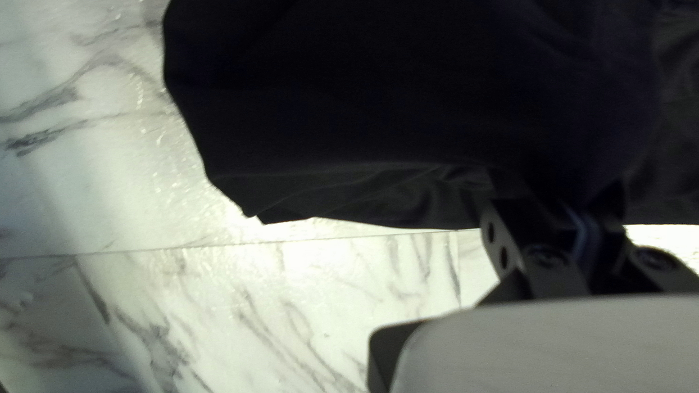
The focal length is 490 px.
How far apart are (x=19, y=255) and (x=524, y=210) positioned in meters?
0.413

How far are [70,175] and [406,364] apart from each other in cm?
34.8

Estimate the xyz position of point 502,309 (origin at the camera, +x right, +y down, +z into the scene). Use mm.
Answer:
(24, 18, 77)

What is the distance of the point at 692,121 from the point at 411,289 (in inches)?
8.02

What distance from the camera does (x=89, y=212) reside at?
0.362 metres

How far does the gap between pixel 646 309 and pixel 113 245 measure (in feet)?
1.244

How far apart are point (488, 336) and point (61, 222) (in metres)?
0.385

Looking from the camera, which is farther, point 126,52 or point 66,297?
point 66,297

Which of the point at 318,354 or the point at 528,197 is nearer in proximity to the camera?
the point at 528,197

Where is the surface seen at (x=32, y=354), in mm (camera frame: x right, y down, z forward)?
(-306, 152, 458)

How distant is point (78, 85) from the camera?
31.0cm

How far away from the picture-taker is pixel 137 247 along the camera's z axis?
37.6 centimetres

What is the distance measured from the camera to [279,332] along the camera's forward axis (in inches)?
16.07

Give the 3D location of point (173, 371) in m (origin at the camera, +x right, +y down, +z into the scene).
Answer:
(-0.165, 0.164, 0.449)

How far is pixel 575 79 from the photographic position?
0.138 meters

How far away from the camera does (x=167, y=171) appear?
0.337m

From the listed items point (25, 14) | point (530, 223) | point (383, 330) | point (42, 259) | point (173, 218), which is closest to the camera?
point (383, 330)

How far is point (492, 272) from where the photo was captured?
354 millimetres

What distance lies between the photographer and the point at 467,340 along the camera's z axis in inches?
2.85

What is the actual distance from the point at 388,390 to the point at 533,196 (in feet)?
0.235

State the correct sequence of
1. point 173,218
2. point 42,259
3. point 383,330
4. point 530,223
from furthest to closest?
point 42,259 > point 173,218 > point 530,223 > point 383,330

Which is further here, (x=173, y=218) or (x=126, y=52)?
(x=173, y=218)

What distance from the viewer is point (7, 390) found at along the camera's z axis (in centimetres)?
49.1
